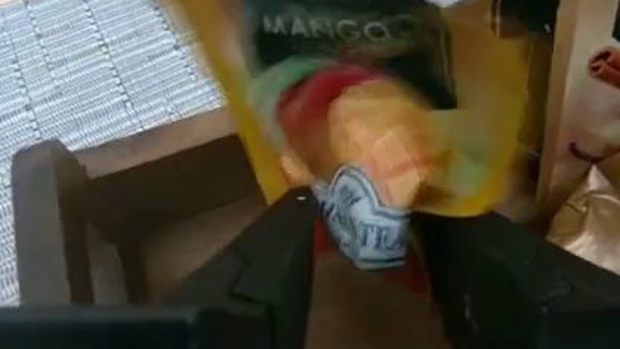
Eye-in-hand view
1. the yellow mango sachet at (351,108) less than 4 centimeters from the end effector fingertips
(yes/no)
yes
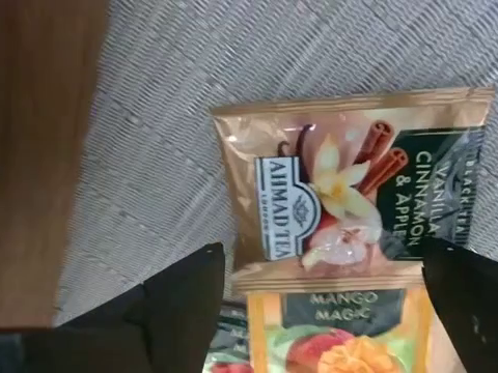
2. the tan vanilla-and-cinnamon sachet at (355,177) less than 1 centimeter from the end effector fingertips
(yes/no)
no
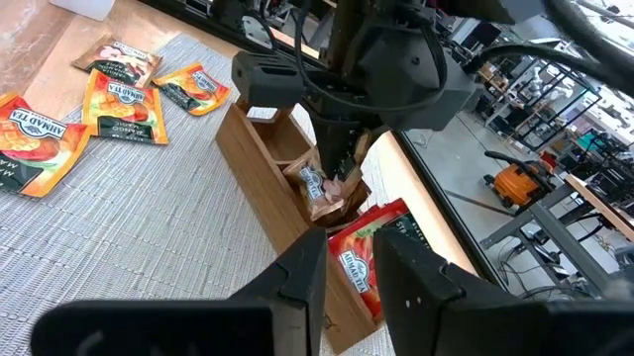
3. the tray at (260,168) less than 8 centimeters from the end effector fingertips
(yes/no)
no
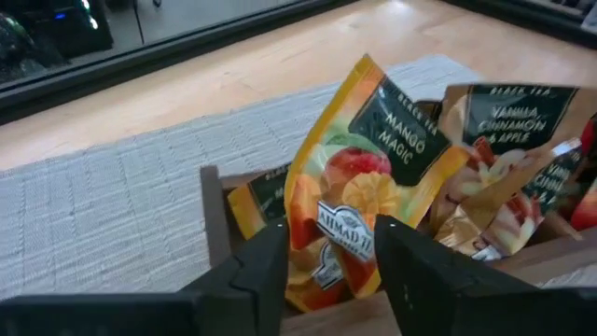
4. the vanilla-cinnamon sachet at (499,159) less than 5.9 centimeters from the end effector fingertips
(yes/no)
no
